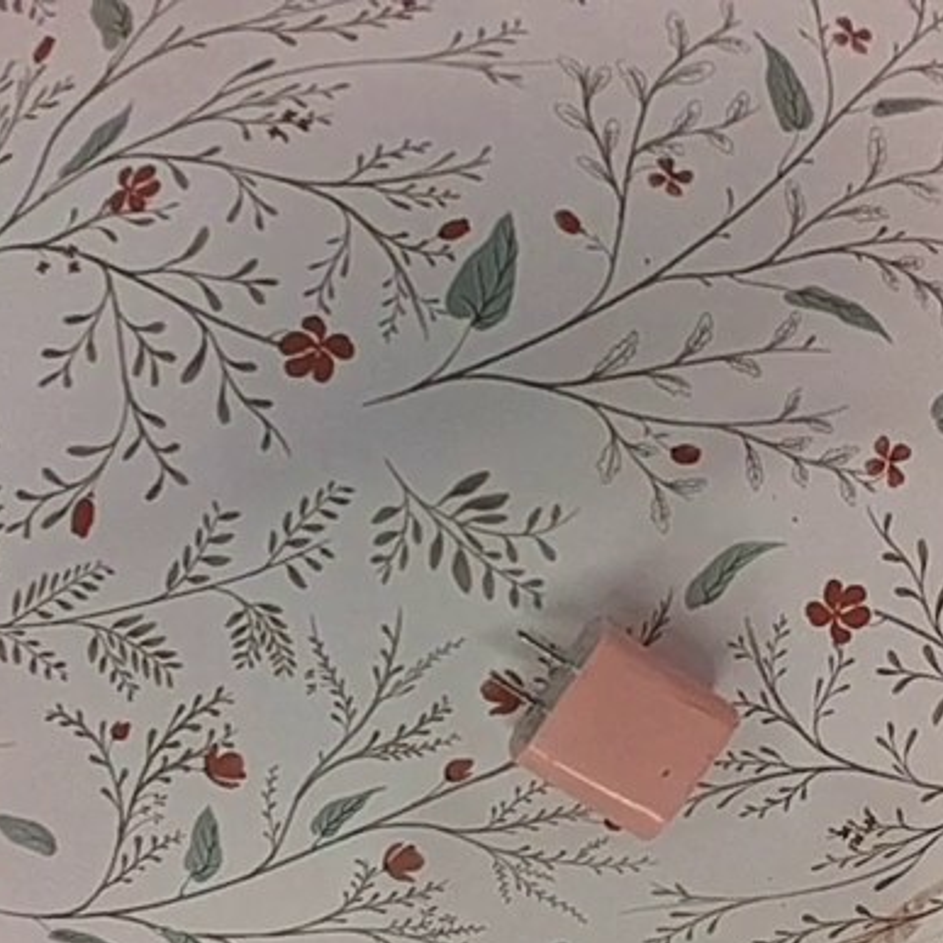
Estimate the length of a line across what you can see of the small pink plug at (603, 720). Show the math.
True size ≈ 3.9 cm
Edge pixels: (559, 787), (648, 653)
Size in pixels = √((648 - 559)² + (787 - 653)²) = 161 px
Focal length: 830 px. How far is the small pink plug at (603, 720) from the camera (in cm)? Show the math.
Depth = focal length · true size / size in pixels = 830 · 3.9 / 161 = 20.1 cm
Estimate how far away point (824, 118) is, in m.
0.218
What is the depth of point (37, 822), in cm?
20.8
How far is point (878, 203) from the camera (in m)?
0.222
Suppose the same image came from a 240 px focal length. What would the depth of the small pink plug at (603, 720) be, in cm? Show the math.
Depth = focal length · true size / size in pixels = 240 · 3.9 / 161 = 5.8 cm
